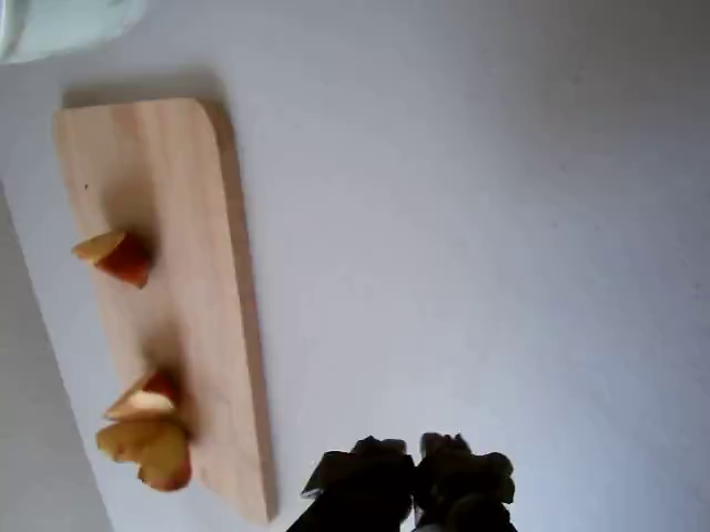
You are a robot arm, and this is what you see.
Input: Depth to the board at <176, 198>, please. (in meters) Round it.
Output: Maybe 0.18 m.
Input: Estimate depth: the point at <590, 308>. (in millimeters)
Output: The point at <590, 308> sits about 104 mm away.
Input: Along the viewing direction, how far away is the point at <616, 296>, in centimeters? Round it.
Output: Looks like 10 cm.
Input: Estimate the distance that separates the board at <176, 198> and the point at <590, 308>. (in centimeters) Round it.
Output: approx 16 cm
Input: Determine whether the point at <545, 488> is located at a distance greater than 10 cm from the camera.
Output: yep
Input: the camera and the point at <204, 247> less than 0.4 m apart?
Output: yep
